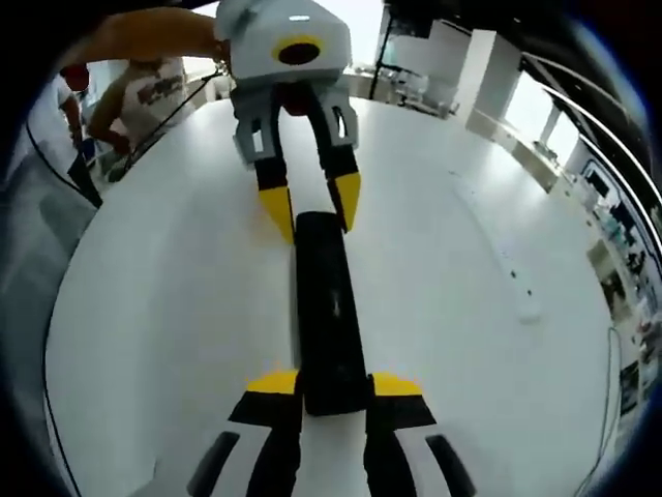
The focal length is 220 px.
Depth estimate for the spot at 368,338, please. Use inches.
5.8

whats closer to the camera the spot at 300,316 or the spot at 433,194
spot at 300,316

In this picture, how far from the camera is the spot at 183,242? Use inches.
6.8

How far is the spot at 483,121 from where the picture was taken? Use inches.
85.9

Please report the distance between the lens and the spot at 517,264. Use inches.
8.4

